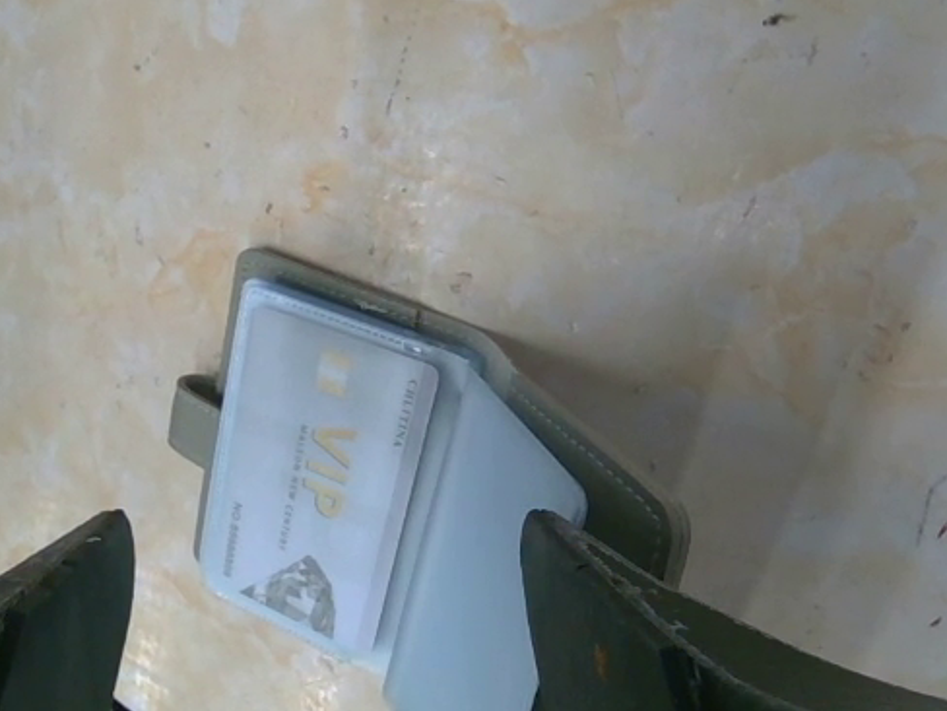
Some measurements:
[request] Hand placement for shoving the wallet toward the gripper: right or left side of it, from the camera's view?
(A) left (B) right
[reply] (B) right
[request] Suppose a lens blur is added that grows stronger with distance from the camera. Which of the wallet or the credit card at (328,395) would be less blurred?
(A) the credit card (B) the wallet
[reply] (B) the wallet
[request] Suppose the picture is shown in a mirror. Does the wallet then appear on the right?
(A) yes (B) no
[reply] (B) no
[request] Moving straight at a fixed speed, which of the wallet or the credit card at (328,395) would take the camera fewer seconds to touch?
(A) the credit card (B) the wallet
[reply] (B) the wallet
